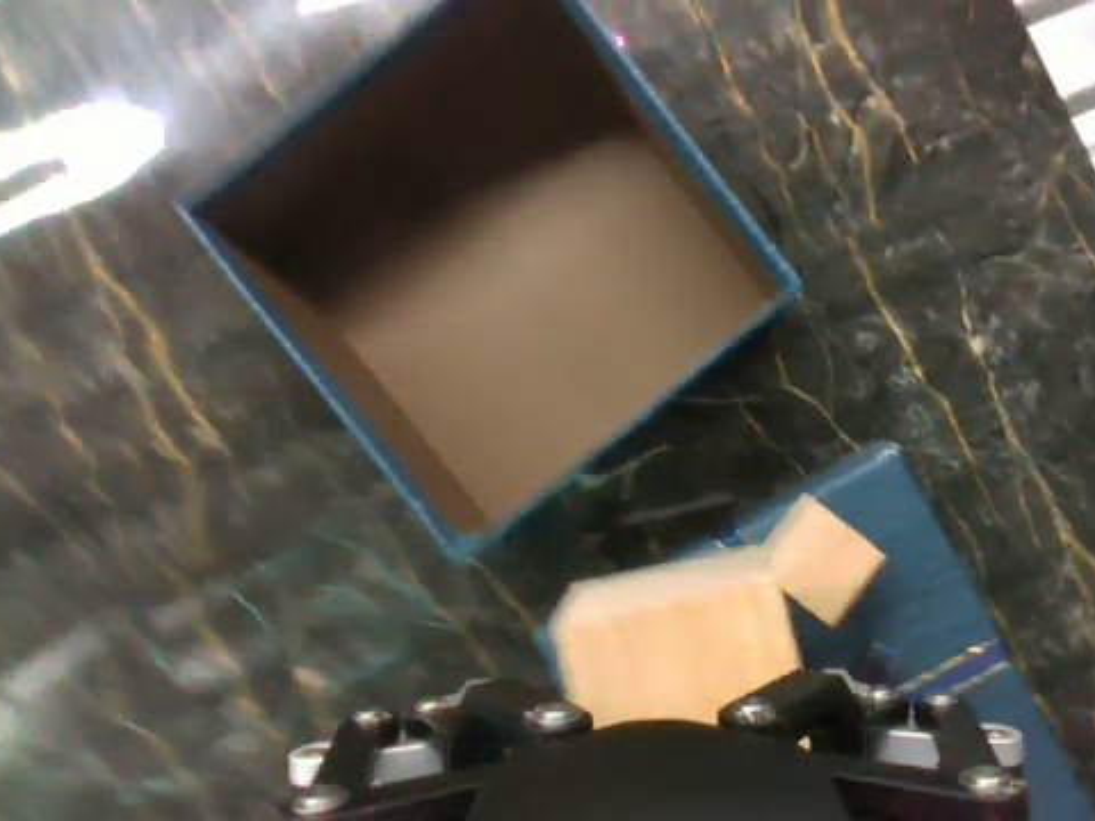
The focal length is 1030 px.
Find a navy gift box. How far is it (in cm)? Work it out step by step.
Pixel: (496, 254)
Edge pixels: (355, 73), (633, 425)
Size in the image = √((633 − 355)² + (425 − 73)²) = 449 px
Actual size ≈ 17.4 cm
Distance = focal length × actual size / size in the image = 1030 × 17.4 / 449 = 39.9 cm
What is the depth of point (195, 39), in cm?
42.9
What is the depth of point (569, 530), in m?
0.434
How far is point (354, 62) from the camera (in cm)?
42.6
